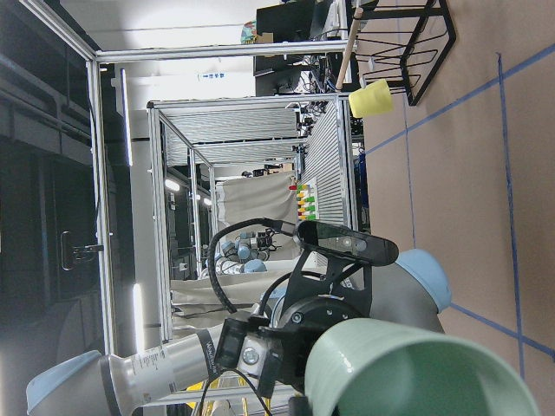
the surface at (x=479, y=385) depth from viewpoint	7in
the surface at (x=317, y=185) range from camera	109in
the surface at (x=437, y=142) → the surface at (x=313, y=276) length	24in
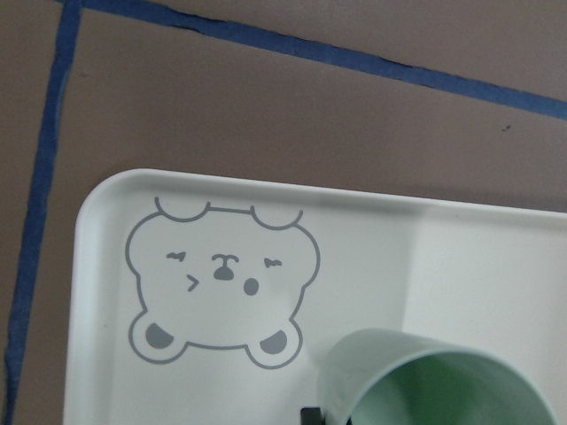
the surface at (x=63, y=180) depth from viewpoint	8in
the surface at (x=246, y=158) range from camera	9in
the surface at (x=63, y=180) → the surface at (x=142, y=326) length	3in
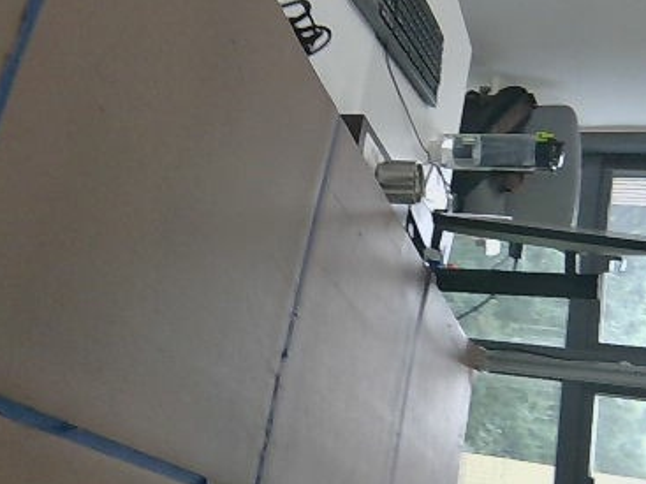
the surface at (x=372, y=414) depth from viewpoint	44in
the surface at (x=291, y=162) range from camera	34in
the surface at (x=328, y=433) → the surface at (x=372, y=414) length	6in
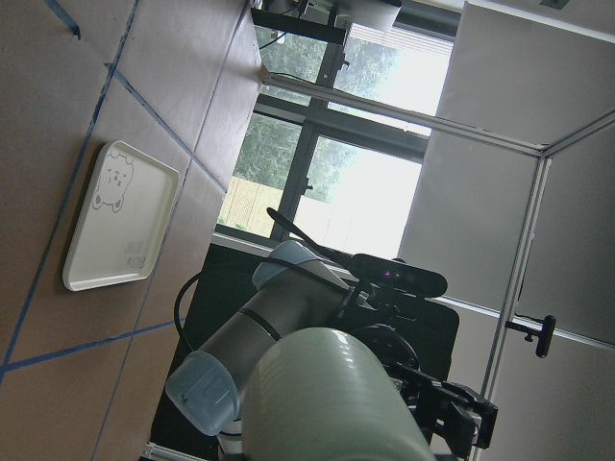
the surface at (x=170, y=36) depth from viewpoint	28in
the surface at (x=252, y=444) range from camera	5in
the surface at (x=252, y=444) → the surface at (x=170, y=36) length	29in
